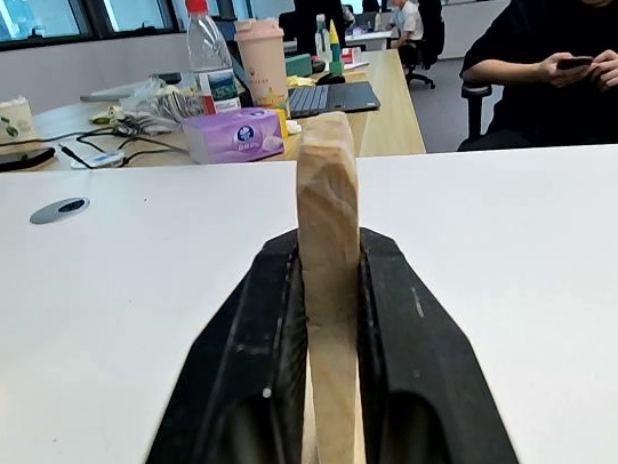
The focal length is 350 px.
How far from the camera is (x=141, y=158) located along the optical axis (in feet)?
1.876

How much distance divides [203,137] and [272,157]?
0.329 feet

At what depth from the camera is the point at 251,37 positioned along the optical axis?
0.608m

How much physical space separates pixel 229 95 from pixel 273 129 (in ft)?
0.367

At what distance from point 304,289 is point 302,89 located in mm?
914

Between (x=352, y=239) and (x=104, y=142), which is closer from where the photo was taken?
(x=352, y=239)

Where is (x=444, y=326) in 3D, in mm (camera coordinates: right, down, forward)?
(24, 16, 60)

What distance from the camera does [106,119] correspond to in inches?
32.28

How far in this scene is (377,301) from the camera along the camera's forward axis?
0.207 ft

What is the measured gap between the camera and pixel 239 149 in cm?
50.5

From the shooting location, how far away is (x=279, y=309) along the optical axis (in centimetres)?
6.4

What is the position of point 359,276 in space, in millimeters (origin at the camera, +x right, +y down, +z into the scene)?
(11, 9, 74)

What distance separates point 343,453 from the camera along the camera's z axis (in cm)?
10.3

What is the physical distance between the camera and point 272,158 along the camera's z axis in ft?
1.708

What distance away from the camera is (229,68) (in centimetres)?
56.3

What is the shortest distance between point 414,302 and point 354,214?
2.1cm

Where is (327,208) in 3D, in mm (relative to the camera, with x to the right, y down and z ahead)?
(4, -5, 71)

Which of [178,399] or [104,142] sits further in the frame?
[104,142]

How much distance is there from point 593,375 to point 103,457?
0.217 metres

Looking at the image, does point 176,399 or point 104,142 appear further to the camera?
point 104,142

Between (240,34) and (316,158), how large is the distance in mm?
651
